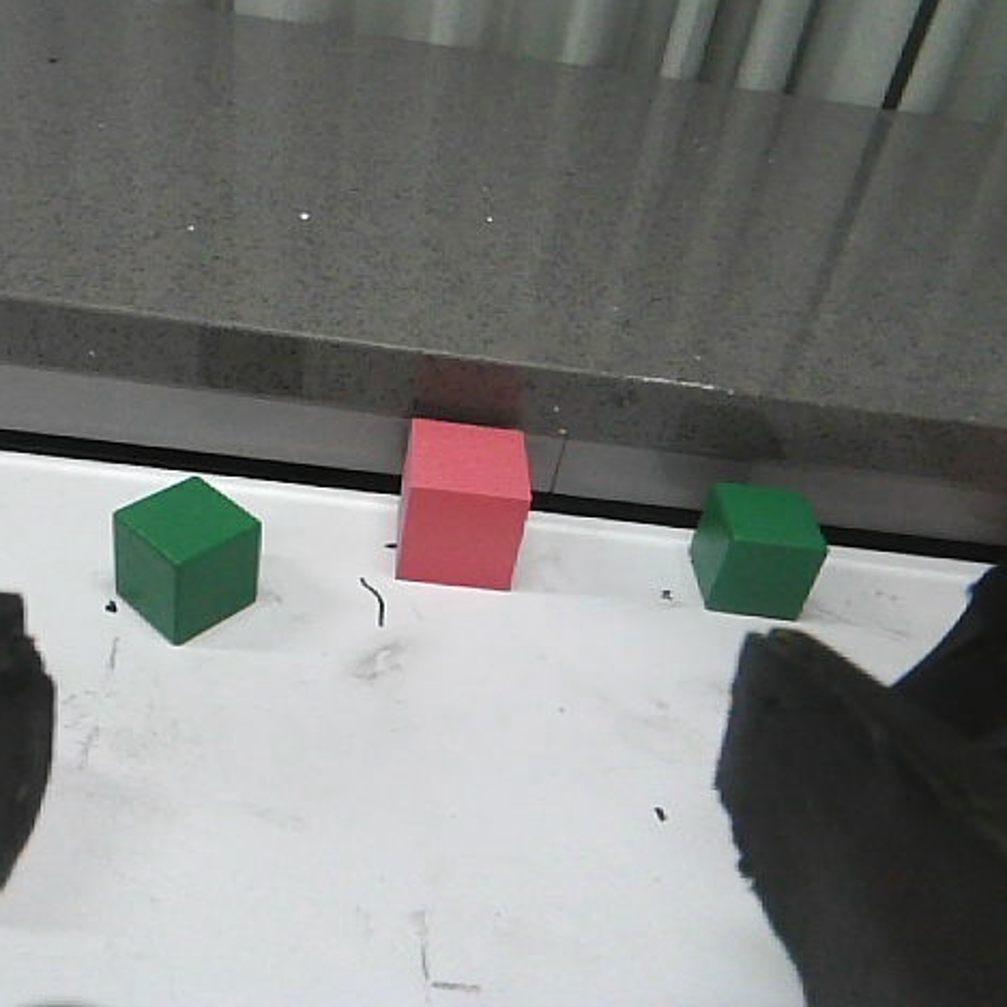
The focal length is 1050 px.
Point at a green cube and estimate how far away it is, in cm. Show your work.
Location: (185, 546)
Edge pixels: (119, 594), (253, 517)
Apparent span = sqrt((253 - 119)**2 + (594 - 517)**2) = 155 px
Actual span ~ 7.4 cm
Depth = focal length * actual span / apparent span = 1050 * 7.4 / 155 = 50.1 cm
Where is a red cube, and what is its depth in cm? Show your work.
Location: (466, 479)
Edge pixels: (455, 585), (473, 427)
Apparent span = sqrt((473 - 455)**2 + (585 - 427)**2) = 159 px
Actual span ~ 8.1 cm
Depth = focal length * actual span / apparent span = 1050 * 8.1 / 159 = 53.5 cm
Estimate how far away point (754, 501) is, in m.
0.546
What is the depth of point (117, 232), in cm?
60.5
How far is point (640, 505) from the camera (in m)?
0.599
